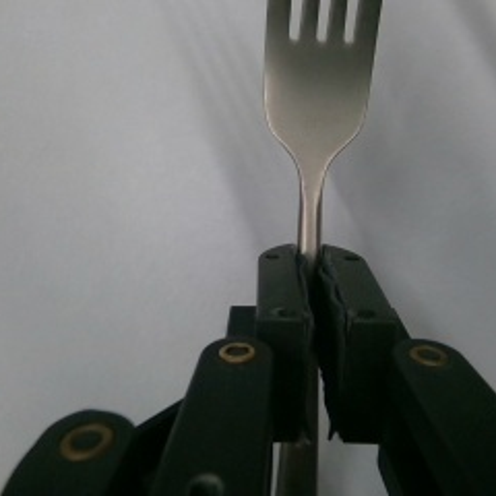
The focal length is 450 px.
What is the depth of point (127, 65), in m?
0.139
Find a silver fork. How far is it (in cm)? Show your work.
Pixel: (319, 71)
Edges: (307, 259), (321, 42)
Size in the image = √((321 − 307)² + (259 − 42)²) = 217 px
True size ≈ 3.9 cm
Distance = focal length × true size / size in the image = 450 × 3.9 / 217 = 8.1 cm
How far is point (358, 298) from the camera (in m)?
0.079
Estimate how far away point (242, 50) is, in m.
0.139
